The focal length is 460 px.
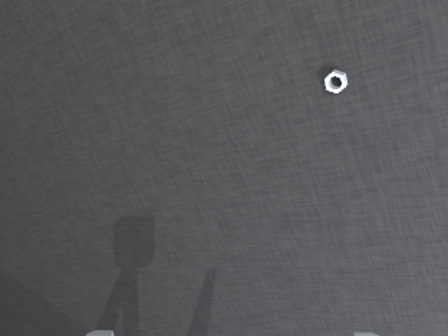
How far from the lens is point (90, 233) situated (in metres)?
0.60

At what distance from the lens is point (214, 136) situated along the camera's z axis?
45.5 cm

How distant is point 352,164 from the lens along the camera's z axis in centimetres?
40.7

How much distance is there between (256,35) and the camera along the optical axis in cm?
39.2

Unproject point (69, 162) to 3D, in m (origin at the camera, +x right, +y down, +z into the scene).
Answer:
(-0.184, -0.007, 0.560)

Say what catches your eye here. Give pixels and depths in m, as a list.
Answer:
- nut (332,86): 0.379 m

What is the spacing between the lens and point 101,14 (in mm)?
449

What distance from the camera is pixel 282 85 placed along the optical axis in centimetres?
40.2

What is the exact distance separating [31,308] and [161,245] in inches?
12.58

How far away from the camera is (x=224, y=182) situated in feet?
1.56

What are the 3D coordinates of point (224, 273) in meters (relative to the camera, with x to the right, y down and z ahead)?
(0.001, 0.119, 0.532)

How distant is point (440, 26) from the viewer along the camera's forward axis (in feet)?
1.08
